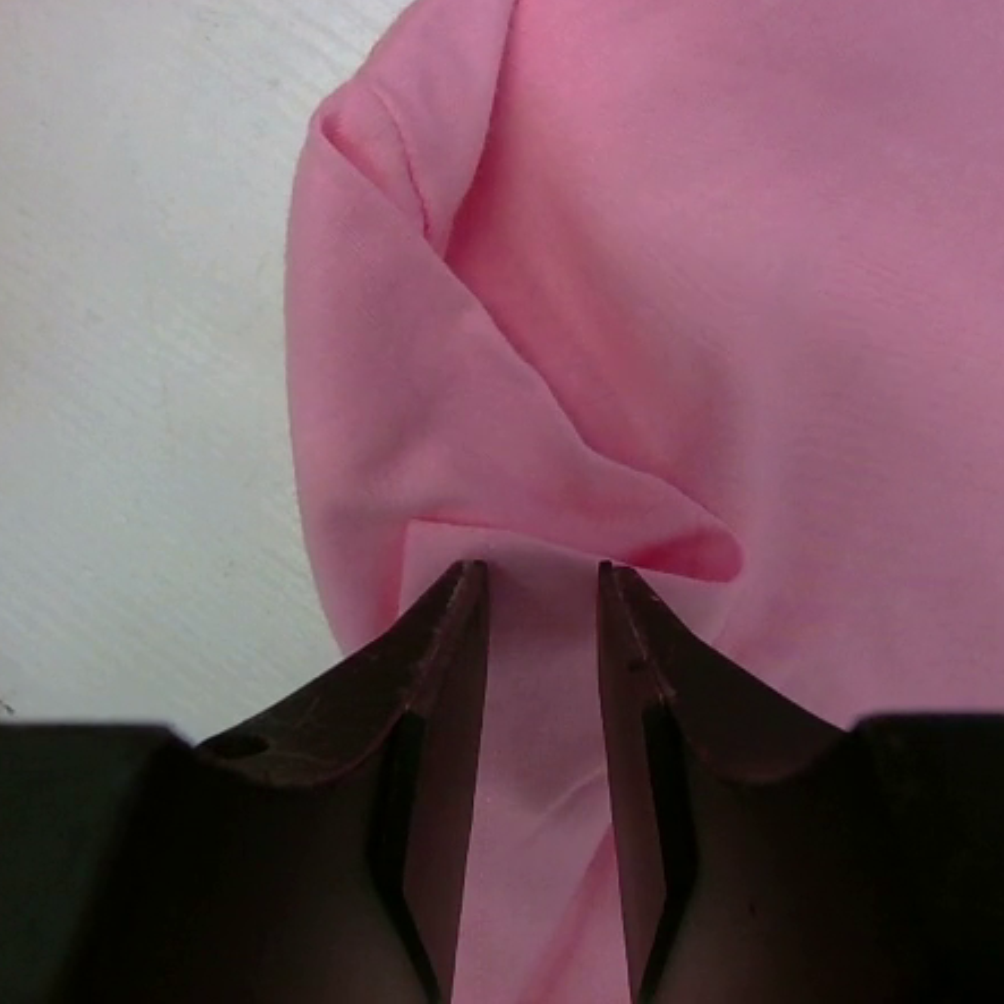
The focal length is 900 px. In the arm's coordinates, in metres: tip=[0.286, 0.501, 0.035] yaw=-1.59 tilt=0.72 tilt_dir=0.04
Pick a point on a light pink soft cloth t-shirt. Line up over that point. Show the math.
Light pink soft cloth t-shirt: at (801, 266)
Where the gripper would land: (541, 568)
Gap right in the picture ≈ 0.045 m
Gap up in the picture ≈ 0.052 m
Picture right, in the arm's axes = (cos(yaw), sin(yaw)) = (cos(-1.59), sin(-1.59)) = (-0.019, -1.000)
Picture up, in the arm's axes = (-sin(yaw), cos(yaw)) = (1.000, -0.019)
Move = gap right × picture right + gap up × picture up = 0.045 × (-0.019, -1.000) + 0.052 × (1.000, -0.019) = (0.051, -0.046) m
New position = tip + move = (0.286, 0.501) + (0.051, -0.046) = (0.337, 0.455) m
Distance to move = √(0.051² + (-0.046)²) = 0.069 m
Lined up already (within 0.02 m)? 0.069 ≥ 0.02, so no
